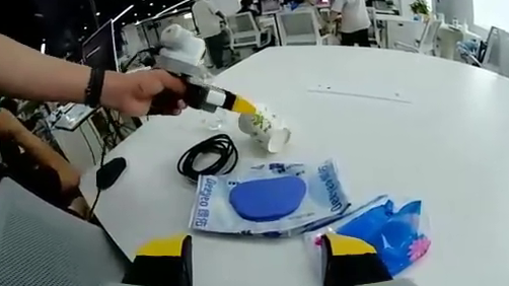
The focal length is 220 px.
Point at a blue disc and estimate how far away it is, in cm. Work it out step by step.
Pixel: (263, 200)
Edge pixels: (232, 204), (304, 195)
Span in the image = √((304 − 232)² + (204 − 195)²) = 73 px
True span ≈ 10.1 cm
Distance = focal length × true span / span in the image = 220 × 10.1 / 73 = 30.4 cm
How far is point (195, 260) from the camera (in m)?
0.239
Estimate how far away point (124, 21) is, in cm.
419.4
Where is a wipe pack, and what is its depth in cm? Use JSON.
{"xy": [323, 201], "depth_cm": 26.3}
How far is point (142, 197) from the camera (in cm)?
35.7
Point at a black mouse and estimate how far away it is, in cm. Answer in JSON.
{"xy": [114, 167], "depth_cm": 43.7}
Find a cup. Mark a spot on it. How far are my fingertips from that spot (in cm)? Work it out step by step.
Where the fingertips would meet: at (271, 234), depth ≈ 12.8 cm
Cup: at (263, 125), depth ≈ 36.1 cm
Forward = object depth − fingertip depth = 36.1 − 12.8 = 23.3 cm
Right of the fingertips ≈ 0.5 cm
Down from the fingertips ≈ -9.1 cm
Total distance = √(forward² + right² + down²) = √(23.3² + 0.5² + (-9.1)²) = 25.0 cm
